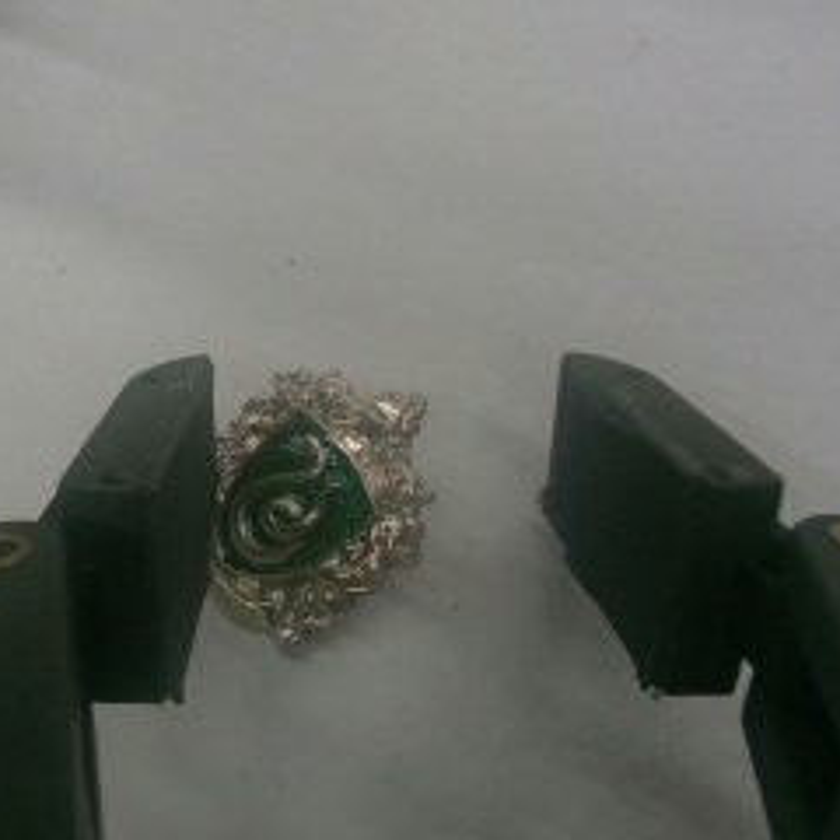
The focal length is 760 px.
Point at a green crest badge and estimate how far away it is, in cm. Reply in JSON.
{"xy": [323, 495], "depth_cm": 10.1}
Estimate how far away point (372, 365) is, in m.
0.124
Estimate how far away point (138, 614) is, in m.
0.070
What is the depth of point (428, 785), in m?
0.096
